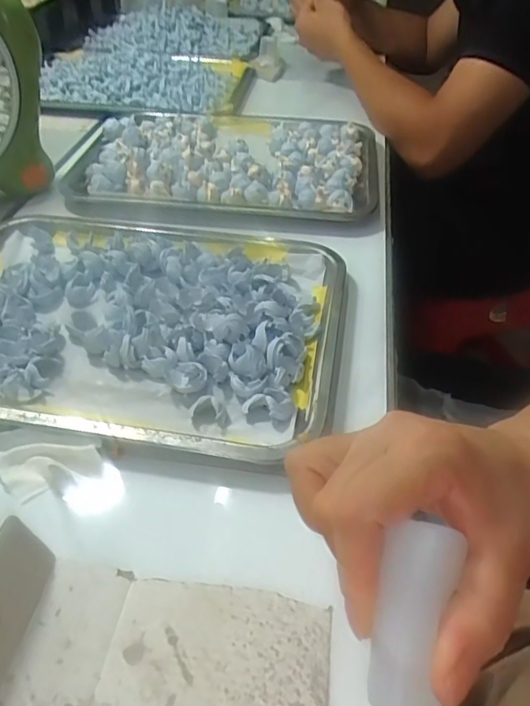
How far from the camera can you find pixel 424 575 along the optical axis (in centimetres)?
19.3

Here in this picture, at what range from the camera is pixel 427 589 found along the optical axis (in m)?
0.192

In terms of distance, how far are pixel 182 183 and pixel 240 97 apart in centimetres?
33.6

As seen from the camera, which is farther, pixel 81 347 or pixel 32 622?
pixel 81 347

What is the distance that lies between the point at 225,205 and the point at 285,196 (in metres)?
0.065

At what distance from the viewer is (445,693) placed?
17.5 cm

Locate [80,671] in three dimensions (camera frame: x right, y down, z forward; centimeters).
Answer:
(-9.0, 15.7, 27.7)

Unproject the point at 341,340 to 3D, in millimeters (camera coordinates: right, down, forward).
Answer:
(61, -10, 450)

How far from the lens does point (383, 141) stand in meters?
0.729

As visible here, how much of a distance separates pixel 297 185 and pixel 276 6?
2.544 ft

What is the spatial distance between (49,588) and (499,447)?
0.241 m

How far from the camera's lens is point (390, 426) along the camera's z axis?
226mm

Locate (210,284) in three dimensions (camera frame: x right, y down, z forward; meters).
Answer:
(-0.047, -0.059, 0.484)

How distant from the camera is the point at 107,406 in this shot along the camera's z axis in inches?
15.95

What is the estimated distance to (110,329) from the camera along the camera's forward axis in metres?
0.449

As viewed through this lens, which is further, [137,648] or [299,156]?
[299,156]

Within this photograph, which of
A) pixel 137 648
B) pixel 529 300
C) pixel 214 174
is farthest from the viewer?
pixel 529 300

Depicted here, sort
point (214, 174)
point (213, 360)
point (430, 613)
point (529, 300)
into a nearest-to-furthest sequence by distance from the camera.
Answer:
1. point (430, 613)
2. point (213, 360)
3. point (214, 174)
4. point (529, 300)

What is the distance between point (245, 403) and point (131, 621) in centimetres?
15.9

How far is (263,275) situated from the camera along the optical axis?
0.490 meters

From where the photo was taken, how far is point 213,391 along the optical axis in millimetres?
412

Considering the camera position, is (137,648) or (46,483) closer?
(137,648)

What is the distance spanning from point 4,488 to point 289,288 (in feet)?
0.943
